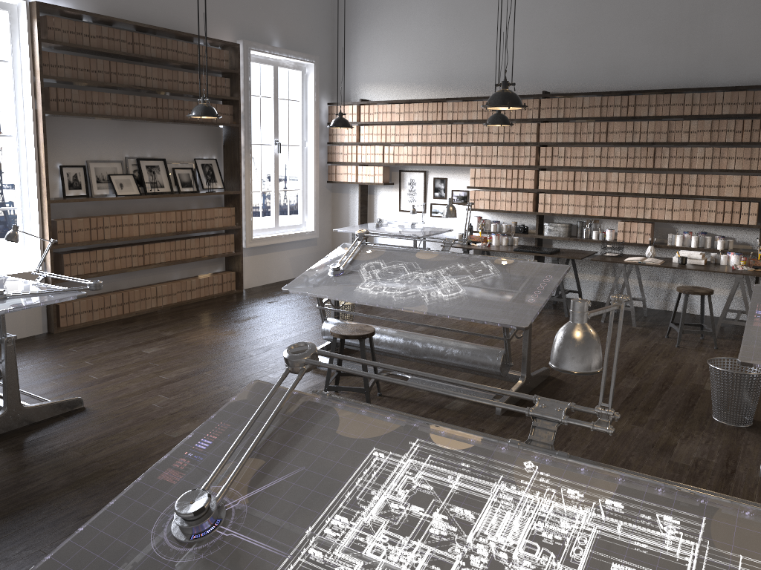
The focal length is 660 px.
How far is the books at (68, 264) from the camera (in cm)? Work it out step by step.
Opposite edges: (69, 252), (70, 276)
True size ≈ 22.7 cm
Size in pixels = √((70 − 69)² + (276 − 252)²) = 24 px
Depth = focal length × true size ÷ size in pixels = 660 × 22.7 ÷ 24 = 624.2 cm
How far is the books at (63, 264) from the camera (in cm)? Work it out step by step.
Opposite edges: (64, 252), (64, 275)
True size ≈ 21.6 cm
Size in pixels = 275 − 252 = 23 px
Depth = focal length × true size ÷ size in pixels = 660 × 21.6 ÷ 23 = 619.8 cm
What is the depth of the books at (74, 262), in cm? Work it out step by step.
Opposite edges: (74, 252), (74, 276)
True size ≈ 23.6 cm
Size in pixels = 276 − 252 = 24 px
Depth = focal length × true size ÷ size in pixels = 660 × 23.6 ÷ 24 = 649.0 cm
